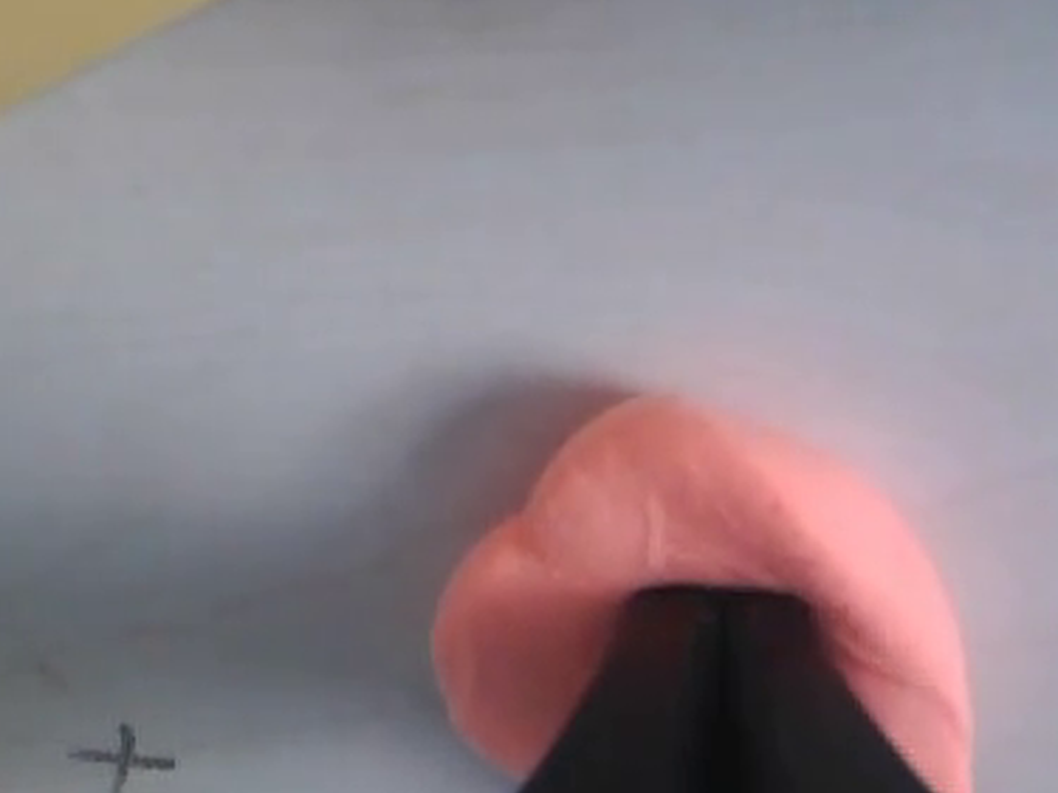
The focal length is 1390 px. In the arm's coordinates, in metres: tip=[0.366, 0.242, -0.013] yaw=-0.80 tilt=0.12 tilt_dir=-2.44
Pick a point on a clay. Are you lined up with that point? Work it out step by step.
Clay: pixel (574, 596)
Spot straight below the gripper: (722, 589)
Error right in the picture ≈ -0.013 m
Error up in the picture ≈ 0.008 m
Picture right, in the arm's axes = (cos(yaw), sin(yaw)) = (cos(-0.80), sin(-0.80)) = (0.697, -0.717)
Picture up, in the arm's axes = (-sin(yaw), cos(yaw)) = (0.717, 0.697)
Move = error right × picture right + error up × picture up = -0.013 × (0.697, -0.717) + 0.008 × (0.717, 0.697) = (-0.003, 0.015) m
Target = tip + move = (0.366, 0.242) + (-0.003, 0.015) = (0.363, 0.257) m
Length of the move = √((-0.003)² + 0.015²) = 0.015 m
Lined up (within 0.02 m)? 0.015 < 0.02, so yes
